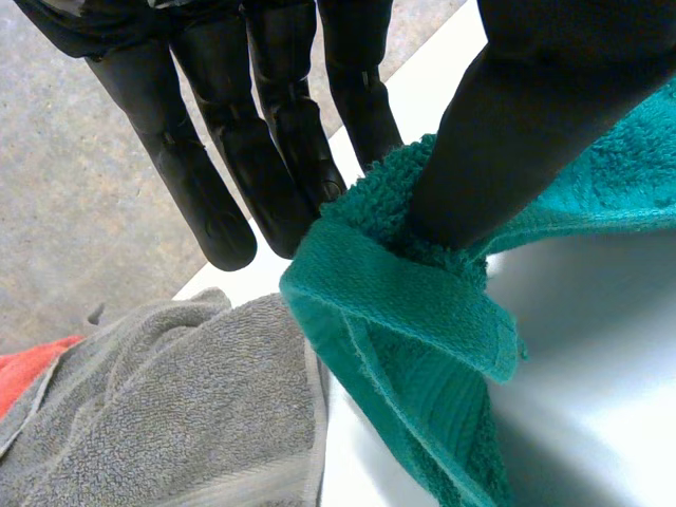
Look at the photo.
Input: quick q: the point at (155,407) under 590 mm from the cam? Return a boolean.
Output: True
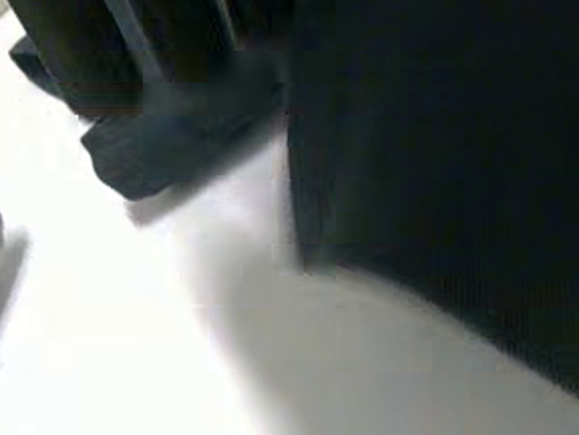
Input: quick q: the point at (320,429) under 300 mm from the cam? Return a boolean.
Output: True
